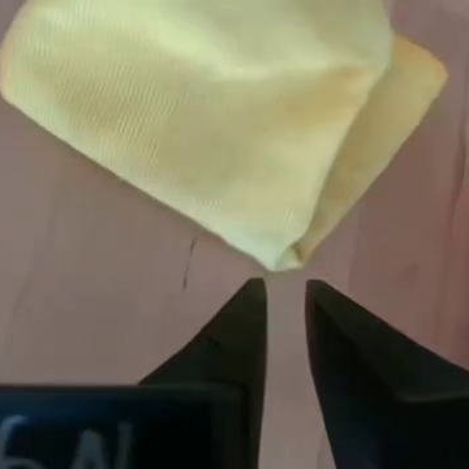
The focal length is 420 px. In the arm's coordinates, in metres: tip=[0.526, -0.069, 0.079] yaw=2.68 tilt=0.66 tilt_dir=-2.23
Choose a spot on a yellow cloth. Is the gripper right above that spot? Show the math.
Yellow cloth: pixel (246, 103)
Going straight down, the gripper lands at: (234, 328)
Error right in the picture ≈ 0.002 m
Error up in the picture ≈ 0.100 m
Picture right, in the arm's axes = (cos(yaw), sin(yaw)) = (cos(2.68), sin(2.68)) = (-0.895, 0.445)
Picture up, in the arm's axes = (-sin(yaw), cos(yaw)) = (-0.445, -0.895)
Move = error right × picture right + error up × picture up = 0.002 × (-0.895, 0.445) + 0.100 × (-0.445, -0.895) = (-0.046, -0.089) m
Goal = tip + move = (0.526, -0.069) + (-0.046, -0.089) = (0.480, -0.158) m
Distance to move = √((-0.046)² + (-0.089)²) = 0.100 m
Lined up (within 0.02 m)? 0.100 ≥ 0.02, so no
